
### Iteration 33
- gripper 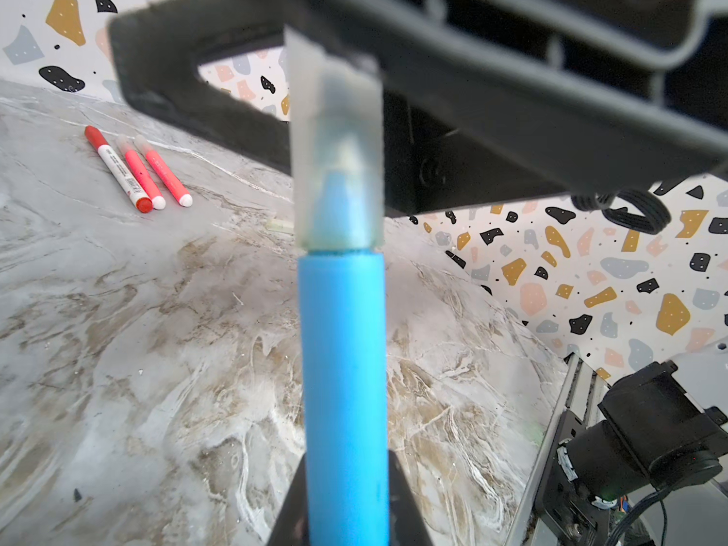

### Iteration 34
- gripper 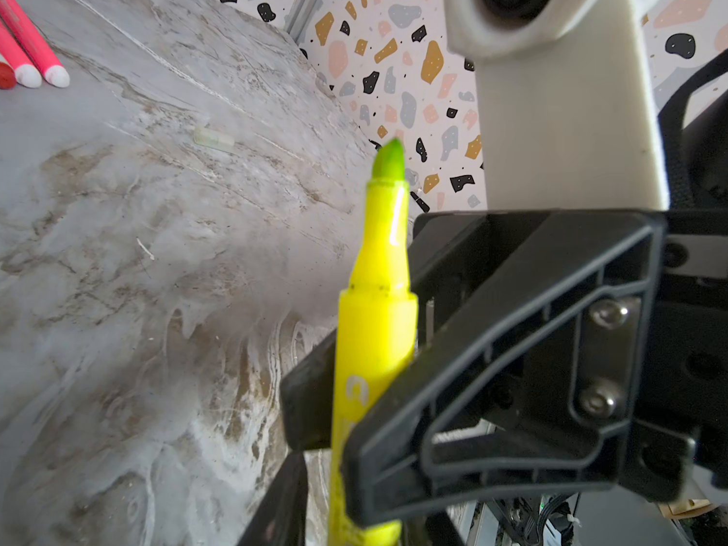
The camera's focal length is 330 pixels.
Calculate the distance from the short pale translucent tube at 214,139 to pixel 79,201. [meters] About 0.147 meters.
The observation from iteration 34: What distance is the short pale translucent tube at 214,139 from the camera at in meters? About 0.333 meters.
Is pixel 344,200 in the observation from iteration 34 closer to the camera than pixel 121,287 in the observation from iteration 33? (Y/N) N.
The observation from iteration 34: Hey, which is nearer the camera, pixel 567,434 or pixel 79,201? Pixel 567,434.
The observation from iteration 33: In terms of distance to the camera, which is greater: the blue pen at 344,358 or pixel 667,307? Pixel 667,307.
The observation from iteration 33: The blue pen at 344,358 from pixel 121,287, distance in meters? About 0.301 meters.
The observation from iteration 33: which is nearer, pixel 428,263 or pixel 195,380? Pixel 195,380.
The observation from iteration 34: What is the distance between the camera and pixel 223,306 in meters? About 0.242 meters.
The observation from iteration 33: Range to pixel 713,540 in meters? About 0.422 meters.
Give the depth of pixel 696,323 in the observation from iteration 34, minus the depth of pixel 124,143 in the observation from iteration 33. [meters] -0.338 meters.
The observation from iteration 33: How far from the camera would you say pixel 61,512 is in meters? About 0.162 meters.
